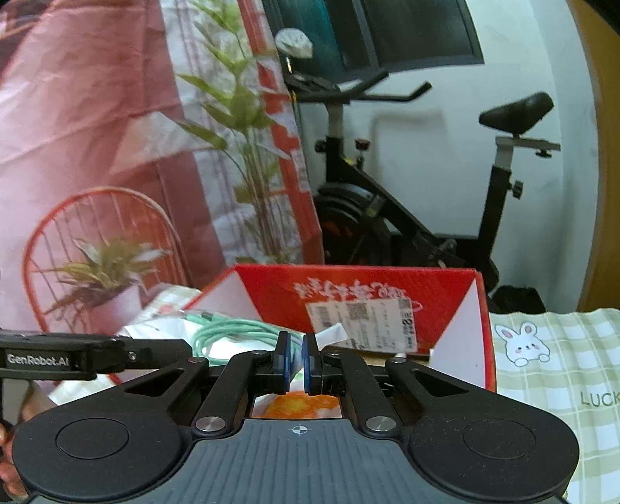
In this image, the depth of the exercise bike @ 402,216 is roughly 36.4 in.
The range from the camera to the point at 210,194 is 28.8 in.
From the exercise bike @ 402,216 to the point at 416,150 it is 13.4 in.
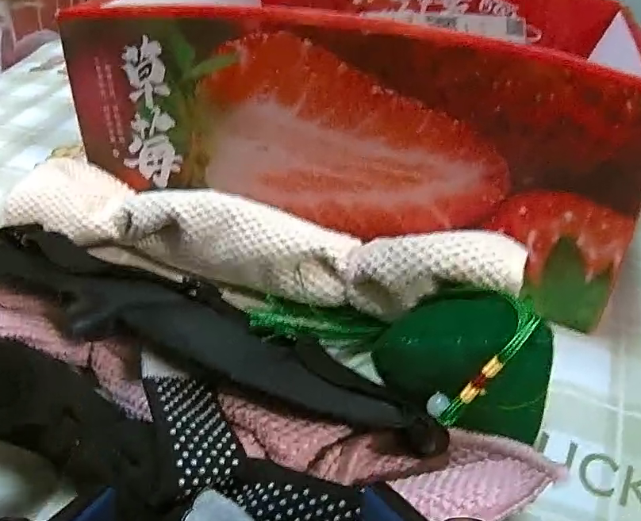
In this image, the depth of the strawberry box @ 345,133 is roughly 10.5 in.
The range from the camera to the dotted black sock @ 218,458 is 6.6 in.
From the point at 594,441 to the strawberry box @ 345,133 it is 6.7 in.
